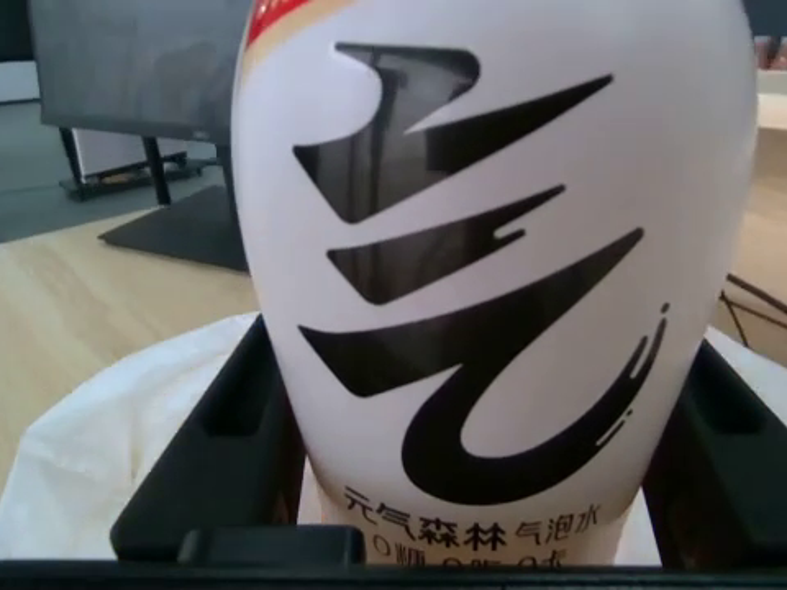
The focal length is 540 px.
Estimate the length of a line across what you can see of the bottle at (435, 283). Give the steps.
Actual span ≈ 6.2 cm
Edges: (254, 283), (722, 283)
Span in the image = 722 − 254 = 468 px
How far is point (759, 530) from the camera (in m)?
0.063
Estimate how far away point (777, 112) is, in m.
0.281
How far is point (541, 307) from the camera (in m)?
0.061
